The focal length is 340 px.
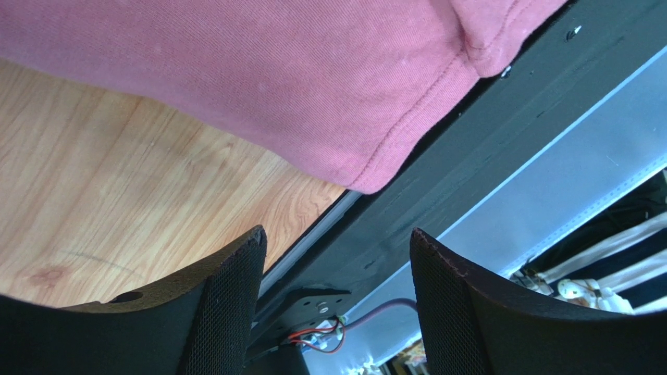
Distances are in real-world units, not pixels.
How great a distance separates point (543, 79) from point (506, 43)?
0.258ft

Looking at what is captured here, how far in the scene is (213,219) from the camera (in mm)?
169

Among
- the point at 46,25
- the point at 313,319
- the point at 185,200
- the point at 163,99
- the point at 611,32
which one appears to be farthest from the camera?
the point at 313,319

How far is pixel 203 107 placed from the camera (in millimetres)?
121

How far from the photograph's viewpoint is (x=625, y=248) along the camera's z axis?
78.6 cm

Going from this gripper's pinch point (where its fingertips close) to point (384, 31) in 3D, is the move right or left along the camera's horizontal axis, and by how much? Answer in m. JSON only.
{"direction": "right", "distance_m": 0.018}

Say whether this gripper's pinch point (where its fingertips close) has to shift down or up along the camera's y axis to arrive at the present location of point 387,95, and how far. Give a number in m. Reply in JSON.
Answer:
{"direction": "up", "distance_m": 0.061}

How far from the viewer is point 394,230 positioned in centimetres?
26.4

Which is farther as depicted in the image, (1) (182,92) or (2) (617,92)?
(2) (617,92)

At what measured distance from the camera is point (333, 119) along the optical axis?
5.79 inches

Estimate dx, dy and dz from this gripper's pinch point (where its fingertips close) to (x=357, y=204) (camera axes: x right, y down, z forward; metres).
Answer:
(0.013, -0.010, 0.078)

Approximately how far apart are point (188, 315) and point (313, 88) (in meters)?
0.095

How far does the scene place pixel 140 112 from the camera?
0.113 metres

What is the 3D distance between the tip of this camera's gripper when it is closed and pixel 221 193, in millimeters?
57

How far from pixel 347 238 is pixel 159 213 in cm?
12.9

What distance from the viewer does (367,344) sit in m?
0.555

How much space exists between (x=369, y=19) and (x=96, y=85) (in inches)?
3.64

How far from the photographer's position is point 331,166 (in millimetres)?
160

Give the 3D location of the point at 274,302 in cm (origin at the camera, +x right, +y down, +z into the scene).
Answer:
(-5.1, 8.9, 27.1)

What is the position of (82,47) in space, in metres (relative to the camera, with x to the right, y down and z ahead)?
(-0.070, -0.039, 0.092)

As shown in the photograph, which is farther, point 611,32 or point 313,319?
point 313,319

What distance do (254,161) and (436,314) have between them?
9.7 centimetres

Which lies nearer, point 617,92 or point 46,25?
point 46,25

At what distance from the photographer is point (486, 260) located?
1.545 ft

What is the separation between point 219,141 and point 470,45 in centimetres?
10.8

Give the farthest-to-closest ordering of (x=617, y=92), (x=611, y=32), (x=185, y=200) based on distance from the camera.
1. (x=617, y=92)
2. (x=611, y=32)
3. (x=185, y=200)

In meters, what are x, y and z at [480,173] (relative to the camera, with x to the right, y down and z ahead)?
(0.107, -0.013, 0.253)
